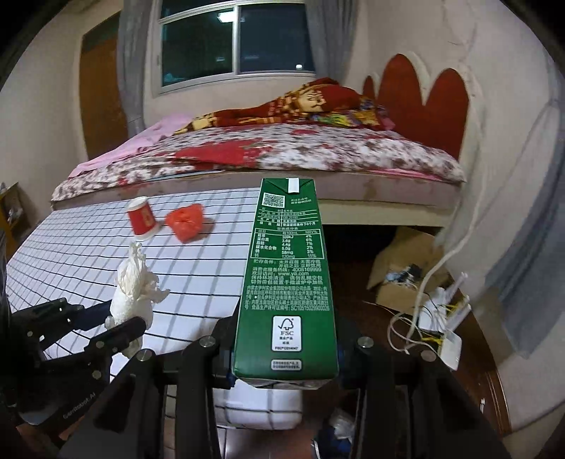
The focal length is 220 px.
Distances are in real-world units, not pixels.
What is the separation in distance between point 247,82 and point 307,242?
2.08 metres

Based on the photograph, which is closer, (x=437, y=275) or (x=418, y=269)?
(x=437, y=275)

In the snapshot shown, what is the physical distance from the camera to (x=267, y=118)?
1.25m

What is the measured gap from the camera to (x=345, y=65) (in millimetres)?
1414

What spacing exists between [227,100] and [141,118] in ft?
3.02

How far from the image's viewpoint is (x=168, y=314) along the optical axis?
262 millimetres

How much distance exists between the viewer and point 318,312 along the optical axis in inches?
3.18

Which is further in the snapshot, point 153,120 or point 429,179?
point 153,120

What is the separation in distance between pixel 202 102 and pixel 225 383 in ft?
7.20

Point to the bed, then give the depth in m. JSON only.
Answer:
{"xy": [283, 155], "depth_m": 0.613}

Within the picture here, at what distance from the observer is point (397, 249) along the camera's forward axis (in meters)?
0.88

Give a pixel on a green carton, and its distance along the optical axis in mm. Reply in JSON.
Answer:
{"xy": [288, 275], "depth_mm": 93}

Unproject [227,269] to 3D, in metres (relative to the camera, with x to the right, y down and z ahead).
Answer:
(-0.089, 0.041, 0.333)

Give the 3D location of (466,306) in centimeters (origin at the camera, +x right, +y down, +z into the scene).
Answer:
(64.1, 22.1, 53.8)

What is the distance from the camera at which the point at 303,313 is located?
0.264ft

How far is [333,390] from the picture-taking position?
526 mm

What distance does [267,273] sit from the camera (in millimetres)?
94

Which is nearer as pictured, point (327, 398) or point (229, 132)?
point (327, 398)

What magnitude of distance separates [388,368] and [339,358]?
0.065 feet
